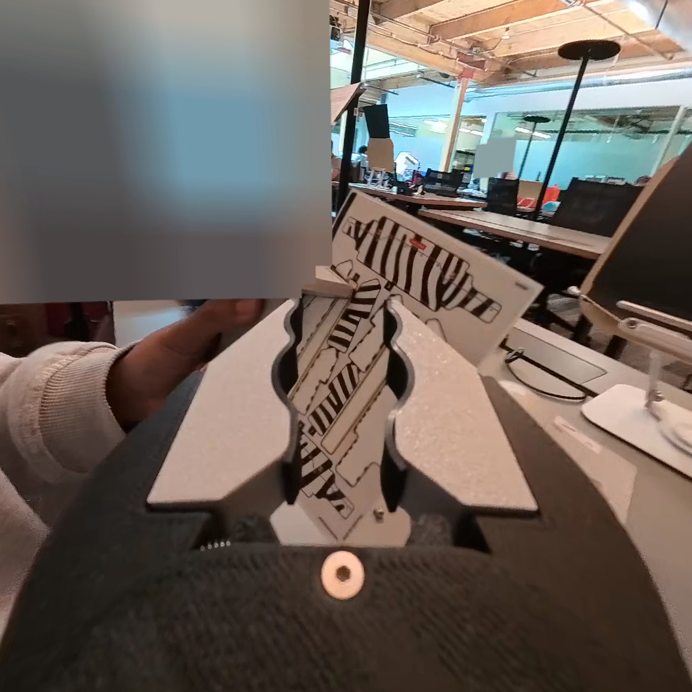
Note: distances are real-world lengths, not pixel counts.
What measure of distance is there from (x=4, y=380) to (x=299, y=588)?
1.044ft

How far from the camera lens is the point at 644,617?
5.1 centimetres

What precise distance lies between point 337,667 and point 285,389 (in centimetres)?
6.9

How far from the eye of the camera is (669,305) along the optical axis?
1.243 feet

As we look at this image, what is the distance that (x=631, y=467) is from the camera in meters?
0.39

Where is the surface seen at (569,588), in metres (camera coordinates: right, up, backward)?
(0.033, -0.035, -0.054)

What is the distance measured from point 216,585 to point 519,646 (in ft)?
0.13

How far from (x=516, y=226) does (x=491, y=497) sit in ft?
7.82

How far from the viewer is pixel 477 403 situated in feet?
0.28

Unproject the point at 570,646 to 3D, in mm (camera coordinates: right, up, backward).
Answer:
(28, -37, -45)

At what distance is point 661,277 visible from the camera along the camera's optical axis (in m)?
0.39

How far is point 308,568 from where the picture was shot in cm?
5.2

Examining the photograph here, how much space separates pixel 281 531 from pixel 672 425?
1.648ft

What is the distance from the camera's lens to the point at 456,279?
13.8 centimetres

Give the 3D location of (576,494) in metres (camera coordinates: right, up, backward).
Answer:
(0.042, -0.027, -0.066)

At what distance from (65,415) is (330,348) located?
0.20 metres

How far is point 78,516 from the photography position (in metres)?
0.06

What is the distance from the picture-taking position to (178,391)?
0.09 m
